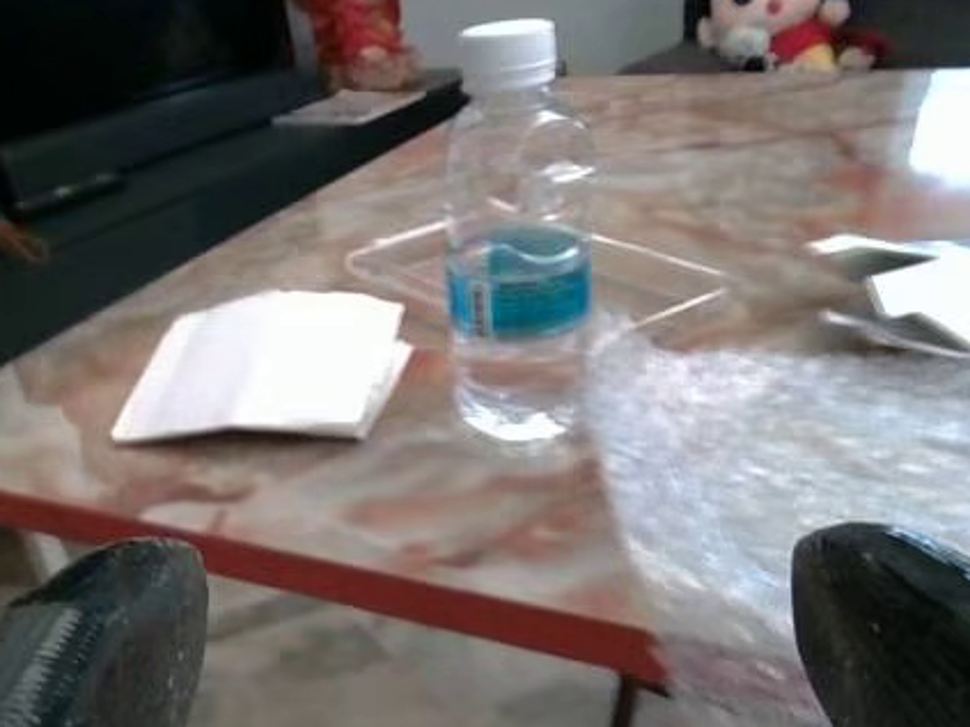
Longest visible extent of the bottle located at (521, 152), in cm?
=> 13.7 cm.
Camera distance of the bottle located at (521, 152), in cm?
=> 29.9 cm.
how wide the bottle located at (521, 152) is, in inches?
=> 1.8 in.
